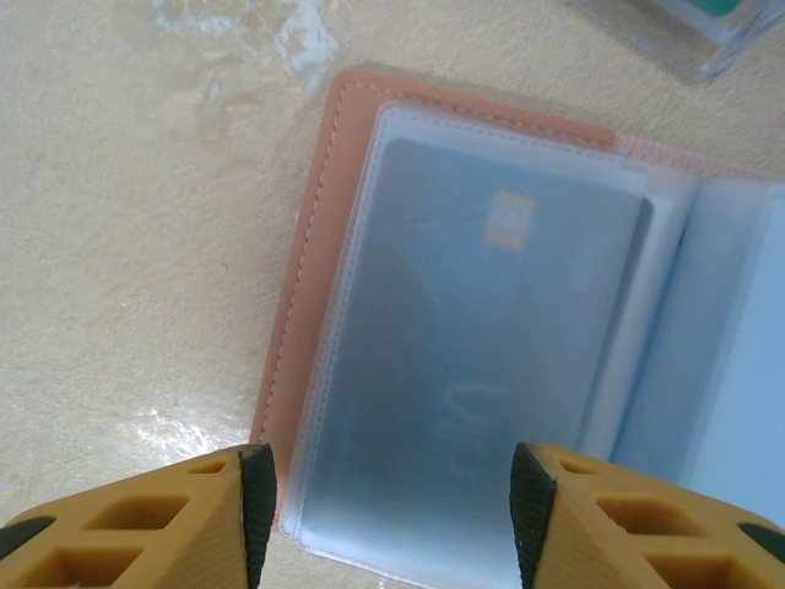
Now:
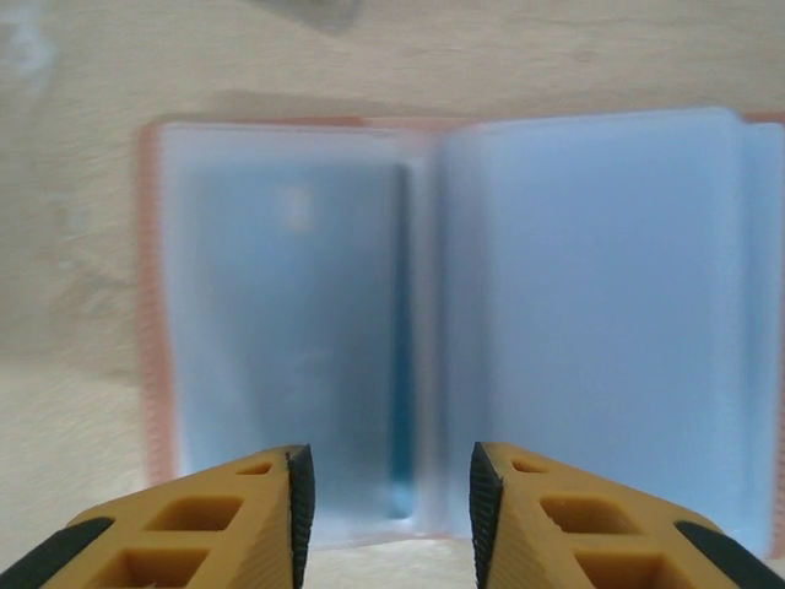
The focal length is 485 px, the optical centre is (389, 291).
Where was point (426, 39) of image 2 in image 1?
out of view
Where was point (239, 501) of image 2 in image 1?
on the gripper
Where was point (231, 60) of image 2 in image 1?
[559, 93]
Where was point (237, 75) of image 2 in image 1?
[563, 112]
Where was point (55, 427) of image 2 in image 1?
hidden
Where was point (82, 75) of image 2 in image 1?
[369, 79]
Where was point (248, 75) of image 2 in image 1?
[577, 115]
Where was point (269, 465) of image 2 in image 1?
on the gripper
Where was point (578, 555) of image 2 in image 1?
on the gripper
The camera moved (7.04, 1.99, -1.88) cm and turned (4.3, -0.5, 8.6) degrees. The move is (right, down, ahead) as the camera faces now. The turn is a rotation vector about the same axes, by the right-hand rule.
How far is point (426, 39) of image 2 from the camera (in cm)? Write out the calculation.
Match in image 1: out of view, so can't triangulate
Estimated depth ≈ 11.7 cm
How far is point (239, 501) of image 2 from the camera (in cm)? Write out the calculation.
Match in image 1: it moves with the camera, so can't triangulate
Estimated depth ≈ 7.0 cm
